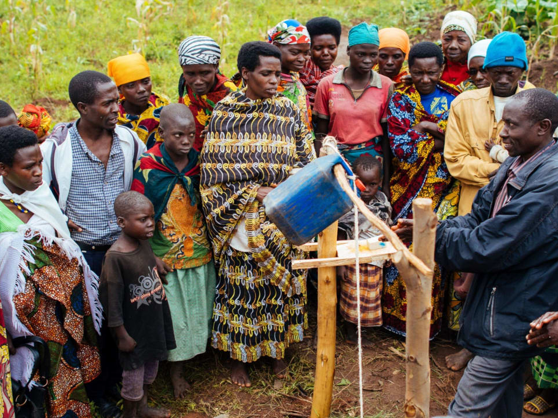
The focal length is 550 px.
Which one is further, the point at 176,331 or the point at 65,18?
the point at 65,18

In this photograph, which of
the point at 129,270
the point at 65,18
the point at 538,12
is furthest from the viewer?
the point at 65,18

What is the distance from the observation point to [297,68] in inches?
185

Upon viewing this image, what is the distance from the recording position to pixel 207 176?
3.79 meters

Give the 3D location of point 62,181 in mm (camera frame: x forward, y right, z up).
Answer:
(3541, -1358, 173)

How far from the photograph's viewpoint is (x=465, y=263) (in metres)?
2.90

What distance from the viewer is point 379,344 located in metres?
4.70

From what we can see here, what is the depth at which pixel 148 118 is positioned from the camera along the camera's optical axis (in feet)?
14.7

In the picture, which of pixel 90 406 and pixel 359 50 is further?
pixel 359 50

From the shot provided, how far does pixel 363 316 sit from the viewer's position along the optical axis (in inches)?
176

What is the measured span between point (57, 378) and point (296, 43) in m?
3.05

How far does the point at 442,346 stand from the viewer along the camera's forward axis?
466 cm

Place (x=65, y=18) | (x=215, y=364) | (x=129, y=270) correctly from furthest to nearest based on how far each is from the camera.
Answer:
(x=65, y=18), (x=215, y=364), (x=129, y=270)

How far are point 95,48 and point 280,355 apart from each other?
7.08 metres

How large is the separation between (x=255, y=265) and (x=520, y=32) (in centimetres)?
670

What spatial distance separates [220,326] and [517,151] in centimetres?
237

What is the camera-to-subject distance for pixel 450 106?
4.18 m

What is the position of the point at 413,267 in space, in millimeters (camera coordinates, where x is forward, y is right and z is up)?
(1964, 481, -211)

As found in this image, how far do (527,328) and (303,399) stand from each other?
1.77 metres

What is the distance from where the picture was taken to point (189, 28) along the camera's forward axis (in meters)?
10.1

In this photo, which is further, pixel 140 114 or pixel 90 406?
pixel 140 114

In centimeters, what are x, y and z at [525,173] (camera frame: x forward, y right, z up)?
(287, 130, 19)

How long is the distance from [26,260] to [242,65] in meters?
1.87
